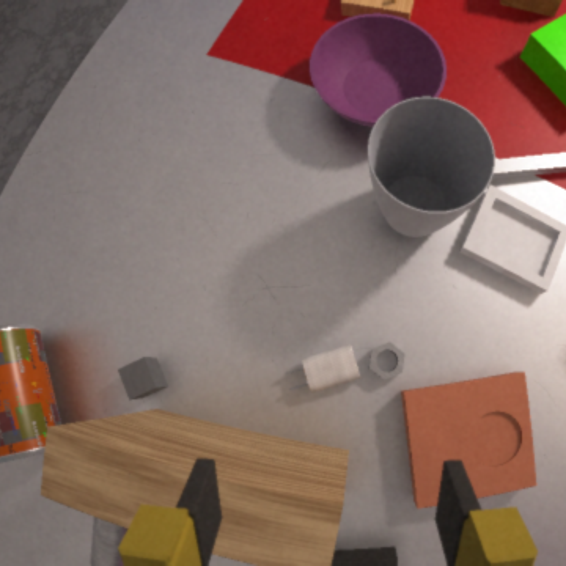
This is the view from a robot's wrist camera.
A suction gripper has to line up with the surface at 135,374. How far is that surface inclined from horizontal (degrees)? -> 0
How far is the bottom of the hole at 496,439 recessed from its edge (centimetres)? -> 0.4
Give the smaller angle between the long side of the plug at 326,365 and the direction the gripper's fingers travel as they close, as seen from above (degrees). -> 17
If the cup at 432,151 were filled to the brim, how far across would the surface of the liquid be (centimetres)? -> 8.0
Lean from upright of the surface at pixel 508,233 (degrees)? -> 90
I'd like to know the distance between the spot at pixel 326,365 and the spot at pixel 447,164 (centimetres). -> 18.2
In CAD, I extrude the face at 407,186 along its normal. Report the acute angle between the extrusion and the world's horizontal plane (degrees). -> 89
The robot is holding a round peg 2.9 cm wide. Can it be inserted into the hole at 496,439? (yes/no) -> yes
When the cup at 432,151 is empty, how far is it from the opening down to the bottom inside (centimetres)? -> 10.5
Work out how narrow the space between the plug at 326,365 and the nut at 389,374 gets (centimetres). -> 0.8
